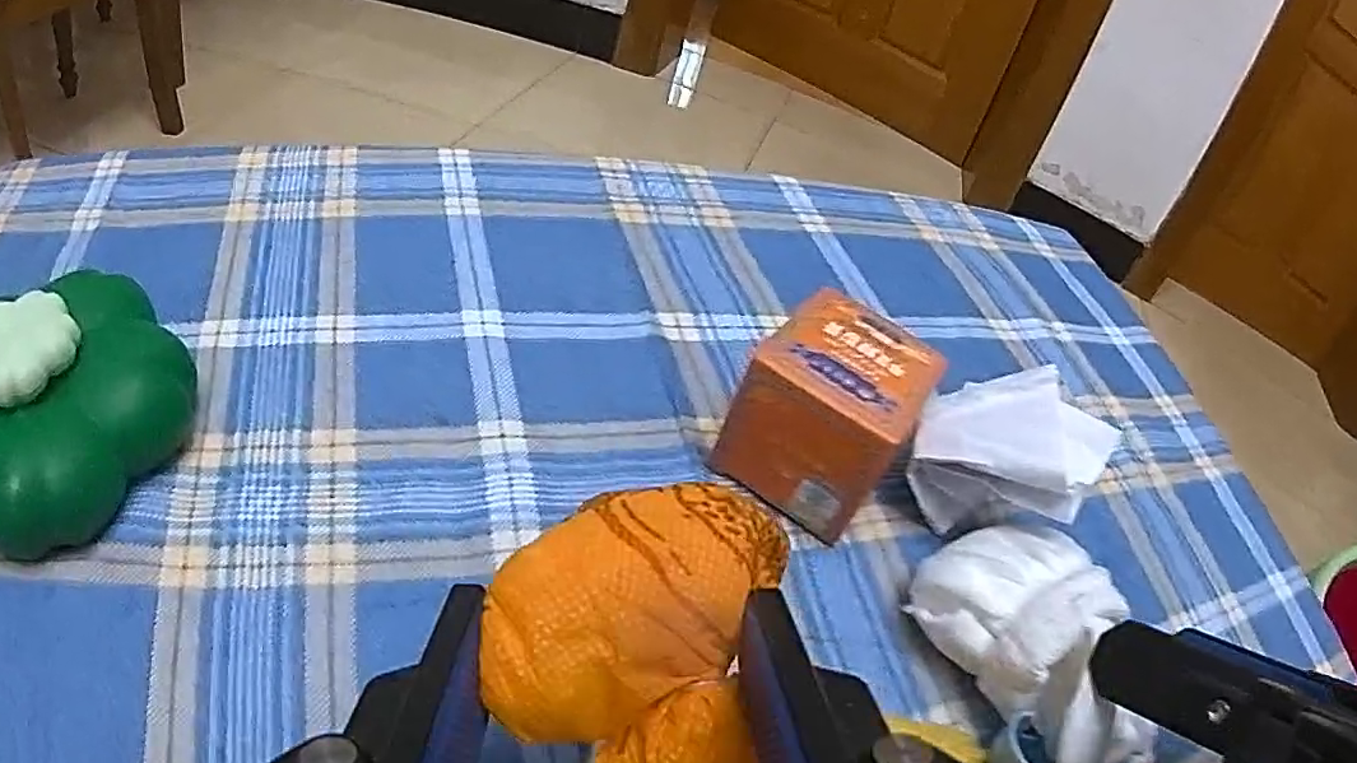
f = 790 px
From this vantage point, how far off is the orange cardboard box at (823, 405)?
~0.192 meters

